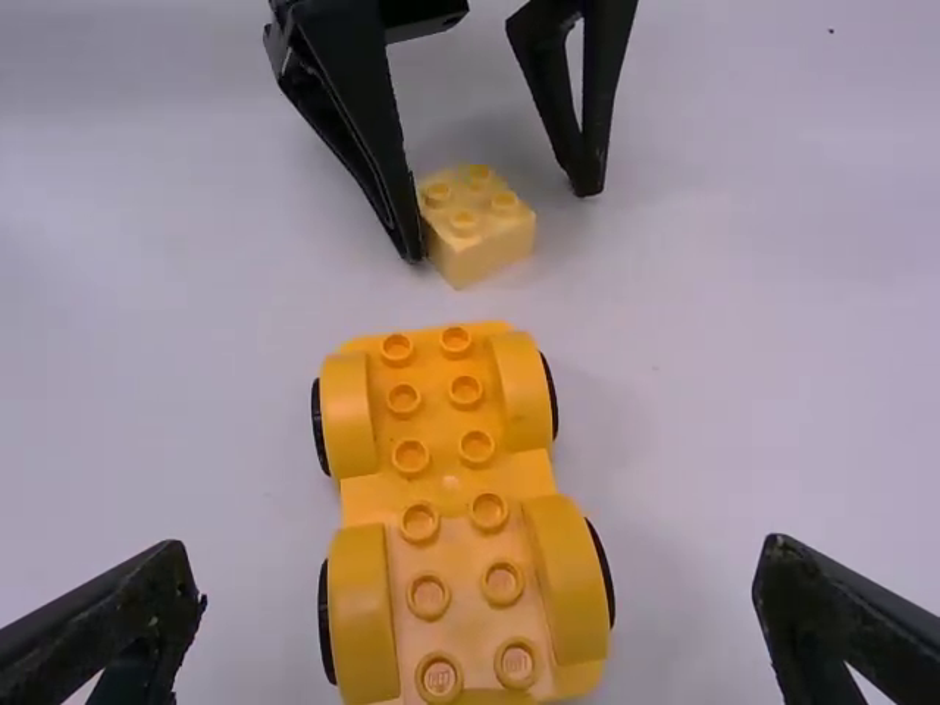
the square yellow plastic block at 481,223 how wide
[cm] No need to be exact.
To fit around the square yellow plastic block at 481,223, the fingers should spread 3 centimetres.
